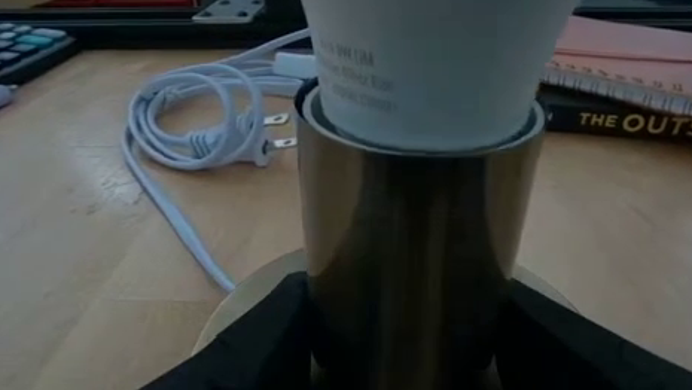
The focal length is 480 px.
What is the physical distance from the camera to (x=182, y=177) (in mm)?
212

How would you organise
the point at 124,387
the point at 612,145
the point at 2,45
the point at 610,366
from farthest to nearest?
the point at 2,45, the point at 612,145, the point at 124,387, the point at 610,366

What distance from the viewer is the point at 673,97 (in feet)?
0.724

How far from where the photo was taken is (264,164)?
0.217m

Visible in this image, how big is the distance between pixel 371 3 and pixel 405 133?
0.053ft

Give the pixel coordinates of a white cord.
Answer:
[200, 131]

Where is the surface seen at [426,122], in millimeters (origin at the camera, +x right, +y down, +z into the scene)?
(10, -9, 61)

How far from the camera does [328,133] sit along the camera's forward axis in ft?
0.216

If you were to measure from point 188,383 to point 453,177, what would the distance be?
0.142 ft

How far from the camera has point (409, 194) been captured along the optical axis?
0.212 ft

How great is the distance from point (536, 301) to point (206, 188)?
150mm

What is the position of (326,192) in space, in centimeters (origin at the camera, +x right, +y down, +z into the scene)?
(-0.3, 0.0, 7.1)

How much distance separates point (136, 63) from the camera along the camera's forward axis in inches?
13.93

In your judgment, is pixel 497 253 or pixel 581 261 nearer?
pixel 497 253

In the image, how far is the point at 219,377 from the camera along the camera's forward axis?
2.47 inches

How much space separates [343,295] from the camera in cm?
7.9

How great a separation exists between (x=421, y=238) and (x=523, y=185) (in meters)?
0.017
